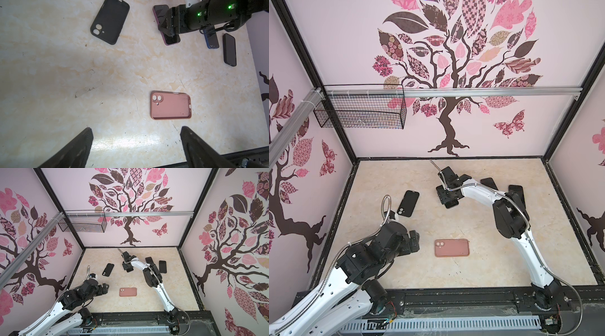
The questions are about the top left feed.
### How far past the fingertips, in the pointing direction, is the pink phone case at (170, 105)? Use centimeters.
about 17.3 centimeters

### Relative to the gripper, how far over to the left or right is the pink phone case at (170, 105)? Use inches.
right 4.5 inches

